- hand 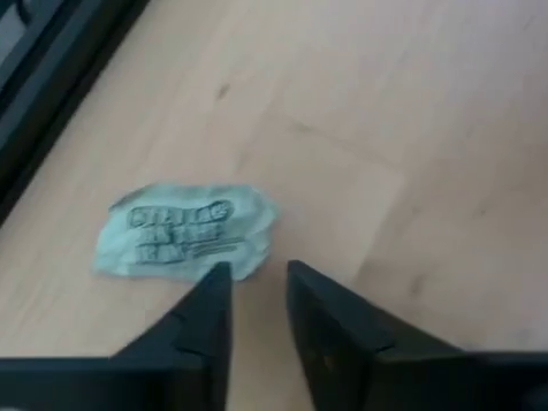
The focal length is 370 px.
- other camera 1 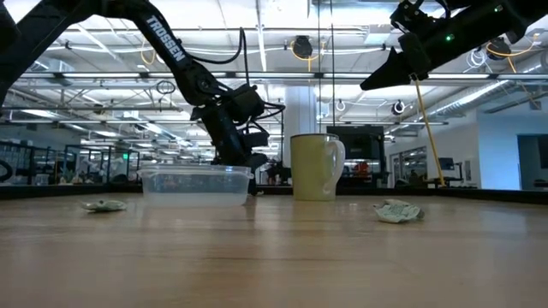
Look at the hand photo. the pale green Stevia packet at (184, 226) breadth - 2.9 cm.
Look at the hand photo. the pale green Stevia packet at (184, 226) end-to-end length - 5.3 cm.
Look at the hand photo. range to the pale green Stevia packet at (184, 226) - 11.4 cm.
